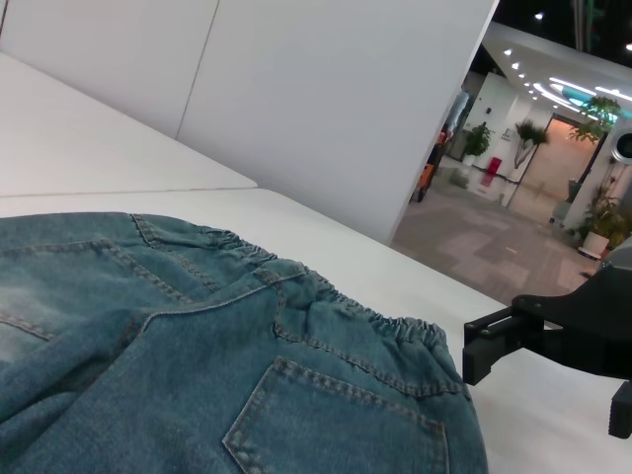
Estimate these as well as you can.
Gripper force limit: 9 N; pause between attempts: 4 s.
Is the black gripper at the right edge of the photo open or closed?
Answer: Open
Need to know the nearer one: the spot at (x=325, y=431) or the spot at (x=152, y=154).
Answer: spot at (x=325, y=431)
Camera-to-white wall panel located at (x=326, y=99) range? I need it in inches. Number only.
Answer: 35.2
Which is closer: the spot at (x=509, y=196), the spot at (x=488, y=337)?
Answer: spot at (x=488, y=337)
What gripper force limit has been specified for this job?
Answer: The specified gripper force limit is 9 N.
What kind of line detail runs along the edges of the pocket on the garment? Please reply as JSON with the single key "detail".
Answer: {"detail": "stitching"}
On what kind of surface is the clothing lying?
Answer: A plain white tabletop
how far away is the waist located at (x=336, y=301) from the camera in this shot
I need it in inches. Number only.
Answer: 19.7
